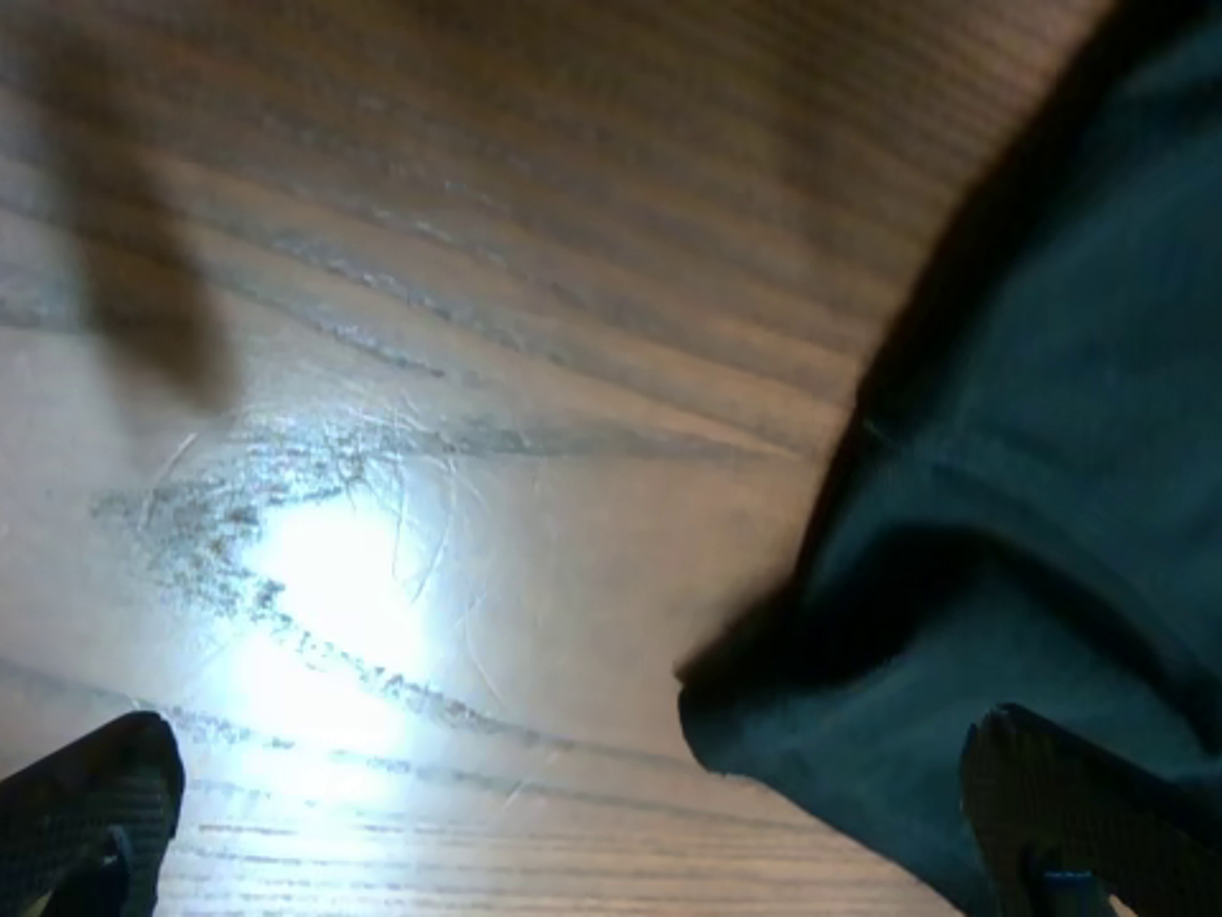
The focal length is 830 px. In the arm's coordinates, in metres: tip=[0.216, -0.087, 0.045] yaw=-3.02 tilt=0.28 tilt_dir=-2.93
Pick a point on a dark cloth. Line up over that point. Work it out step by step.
Dark cloth: at (1090, 556)
Going straight down, the gripper lands at: (479, 519)
Gap right in the image ≈ 0.137 m
Gap up in the image ≈ -0.026 m
Image right, in the arm's axes = (cos(yaw), sin(yaw)) = (cos(-3.02), sin(-3.02)) = (-0.993, -0.121)
Image up, in the arm's axes = (-sin(yaw), cos(yaw)) = (0.121, -0.993)
Move = gap right × image right + gap up × image up = 0.137 × (-0.993, -0.121) + (-0.026) × (0.121, -0.993) = (-0.139, 0.009) m
Goal = tip + move = (0.216, -0.087) + (-0.139, 0.009) = (0.077, -0.078) m
Length of the move = √((-0.139)² + 0.009²) = 0.139 m
Already lined up (within 0.02 m)? 0.139 ≥ 0.02, so no
